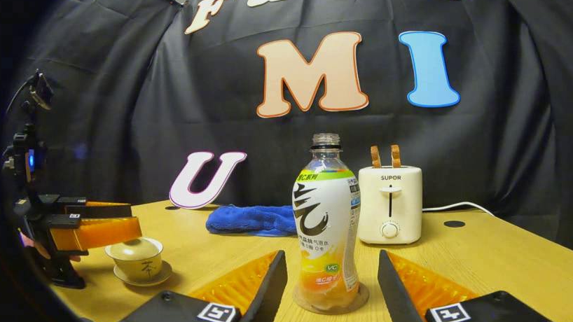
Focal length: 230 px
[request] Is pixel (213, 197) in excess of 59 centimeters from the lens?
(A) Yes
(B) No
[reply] (A) Yes
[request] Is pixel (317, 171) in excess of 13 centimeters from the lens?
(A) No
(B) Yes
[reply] (B) Yes
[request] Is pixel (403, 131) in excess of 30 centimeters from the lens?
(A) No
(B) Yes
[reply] (B) Yes
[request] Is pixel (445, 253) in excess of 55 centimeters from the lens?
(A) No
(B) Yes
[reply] (A) No
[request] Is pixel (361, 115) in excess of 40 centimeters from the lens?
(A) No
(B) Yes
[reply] (B) Yes
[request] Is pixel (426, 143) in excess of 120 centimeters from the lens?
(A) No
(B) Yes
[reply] (A) No
